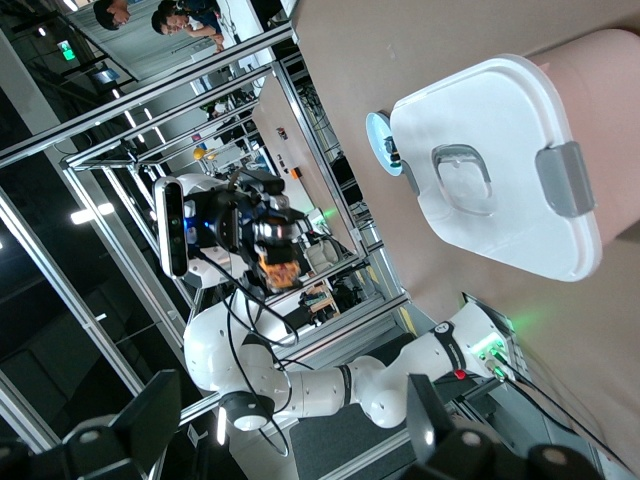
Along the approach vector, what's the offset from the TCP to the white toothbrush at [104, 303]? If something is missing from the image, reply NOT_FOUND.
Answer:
NOT_FOUND
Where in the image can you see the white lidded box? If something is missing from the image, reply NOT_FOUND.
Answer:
[500, 161]
